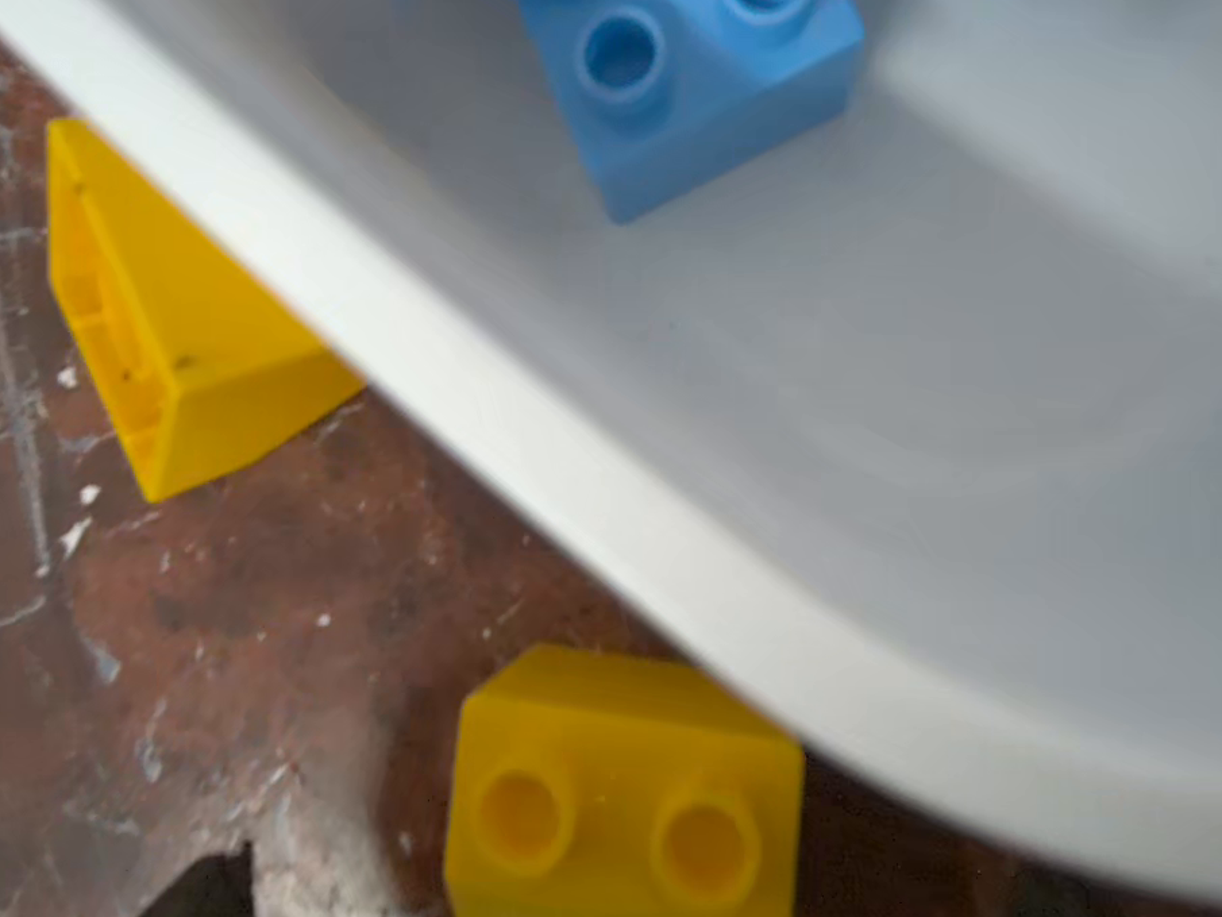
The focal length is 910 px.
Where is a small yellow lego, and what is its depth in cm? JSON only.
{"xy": [625, 788], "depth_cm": 8.3}
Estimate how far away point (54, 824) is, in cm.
12.0
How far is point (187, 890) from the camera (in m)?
0.086
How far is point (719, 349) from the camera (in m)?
0.107
